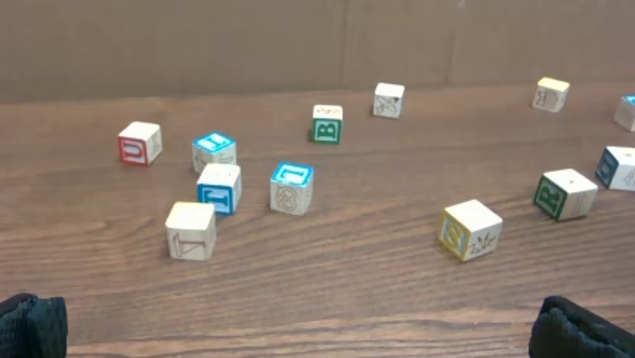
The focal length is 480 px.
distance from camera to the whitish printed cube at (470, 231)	34 centimeters
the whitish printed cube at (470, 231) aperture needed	5 centimeters
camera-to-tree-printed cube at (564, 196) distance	39 centimeters
